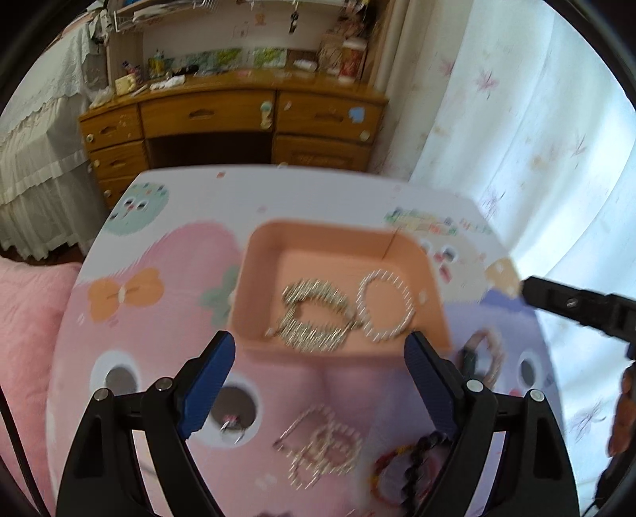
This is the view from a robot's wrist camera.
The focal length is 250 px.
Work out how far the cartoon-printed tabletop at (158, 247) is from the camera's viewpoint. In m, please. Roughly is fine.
0.25 m.
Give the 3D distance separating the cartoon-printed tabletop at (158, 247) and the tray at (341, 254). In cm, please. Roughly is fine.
22 cm.
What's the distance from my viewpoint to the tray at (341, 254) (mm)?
271 mm.
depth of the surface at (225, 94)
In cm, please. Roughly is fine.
57 cm.
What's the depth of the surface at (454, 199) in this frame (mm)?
409 mm.
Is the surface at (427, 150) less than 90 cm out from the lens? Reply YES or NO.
YES.
